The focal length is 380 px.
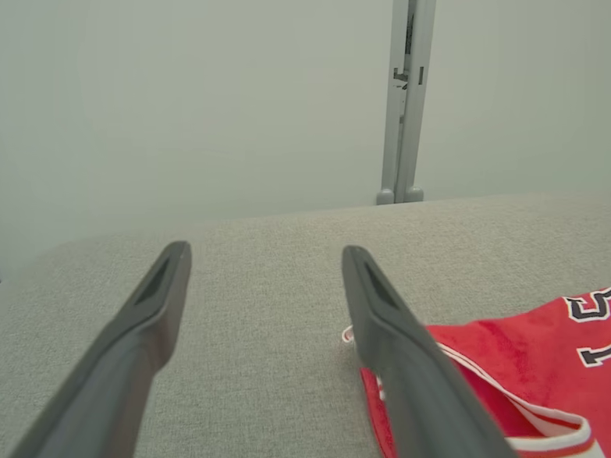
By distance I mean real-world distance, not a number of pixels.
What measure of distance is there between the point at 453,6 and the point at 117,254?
76.2 cm

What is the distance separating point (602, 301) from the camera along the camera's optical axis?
0.287 meters

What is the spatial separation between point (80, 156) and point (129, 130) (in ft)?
0.406

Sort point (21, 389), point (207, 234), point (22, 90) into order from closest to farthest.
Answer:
point (21, 389) → point (207, 234) → point (22, 90)

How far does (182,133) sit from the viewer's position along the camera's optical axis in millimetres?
784

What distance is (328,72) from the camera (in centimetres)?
78.6

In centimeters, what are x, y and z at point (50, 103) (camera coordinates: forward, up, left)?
(70.5, 25.5, 51.1)

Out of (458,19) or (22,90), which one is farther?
(458,19)

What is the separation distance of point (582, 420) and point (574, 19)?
90.7 centimetres

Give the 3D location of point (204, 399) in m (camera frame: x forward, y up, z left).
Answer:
(0.250, -0.116, 0.068)

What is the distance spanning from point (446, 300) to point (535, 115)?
74.5 centimetres

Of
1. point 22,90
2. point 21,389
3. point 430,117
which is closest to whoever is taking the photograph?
point 21,389

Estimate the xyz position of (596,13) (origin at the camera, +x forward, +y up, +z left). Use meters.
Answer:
(0.814, 0.428, -0.576)

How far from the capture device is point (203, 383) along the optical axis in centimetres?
26.0

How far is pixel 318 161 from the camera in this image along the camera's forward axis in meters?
0.868

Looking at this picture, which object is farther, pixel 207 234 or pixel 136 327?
pixel 207 234

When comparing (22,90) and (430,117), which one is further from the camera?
(430,117)

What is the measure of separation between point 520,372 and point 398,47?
0.709 meters

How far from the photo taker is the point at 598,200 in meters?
0.527

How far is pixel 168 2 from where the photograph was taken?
675 mm

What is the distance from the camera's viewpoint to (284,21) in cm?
72.9

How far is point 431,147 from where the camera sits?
0.898 m

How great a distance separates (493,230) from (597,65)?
26.61 inches
